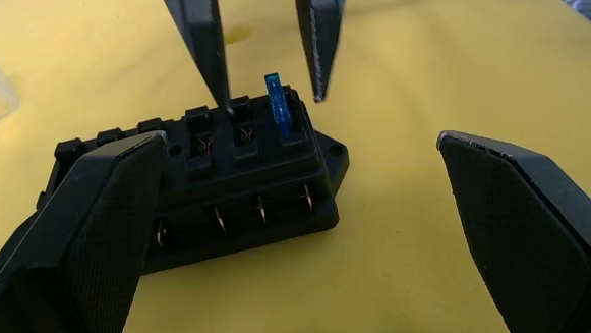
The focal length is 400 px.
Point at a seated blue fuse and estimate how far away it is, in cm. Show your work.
Position in the image: (276, 91)
Edge pixels: (272, 75), (287, 138)
Size in the image = √((287 − 272)² + (138 − 75)²) = 65 px
Actual size ≈ 2.0 cm
Depth = focal length × actual size / size in the image = 400 × 2.0 / 65 = 12.3 cm
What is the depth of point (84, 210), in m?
0.063
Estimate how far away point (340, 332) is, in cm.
10.7
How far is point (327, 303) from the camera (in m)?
0.115
